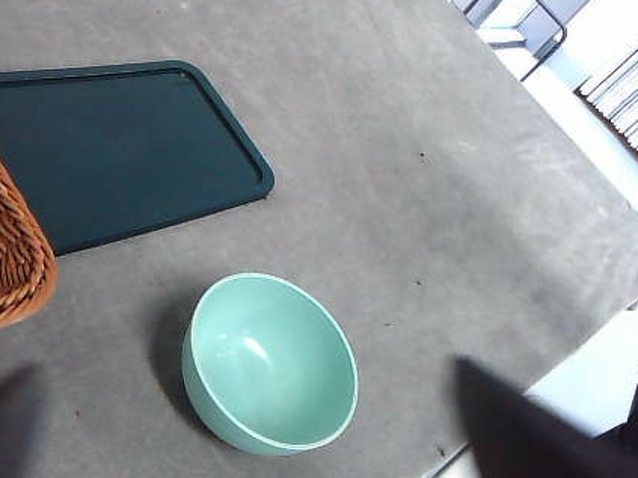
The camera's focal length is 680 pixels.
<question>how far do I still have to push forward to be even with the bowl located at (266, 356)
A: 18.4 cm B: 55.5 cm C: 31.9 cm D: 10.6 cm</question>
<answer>C</answer>
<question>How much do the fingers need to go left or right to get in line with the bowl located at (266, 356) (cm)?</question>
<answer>right by 1.1 cm</answer>
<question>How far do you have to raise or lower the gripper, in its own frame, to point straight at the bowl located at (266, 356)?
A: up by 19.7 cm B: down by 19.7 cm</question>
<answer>B</answer>
